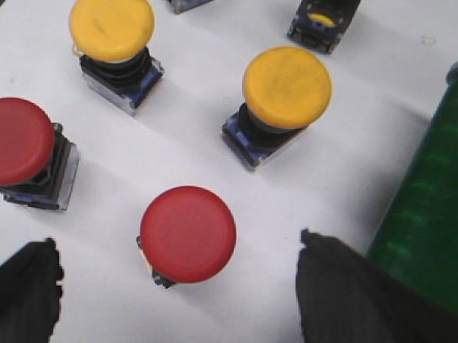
Camera's view: is leftward or rightward the way to push the yellow button located at (x=287, y=86) so it ends up touching the red button located at (x=7, y=136)? -> leftward
Suppose the red button located at (x=7, y=136) gets carried past the yellow button located at (x=287, y=86) to its far side. Would it go right or left across the image? -> right
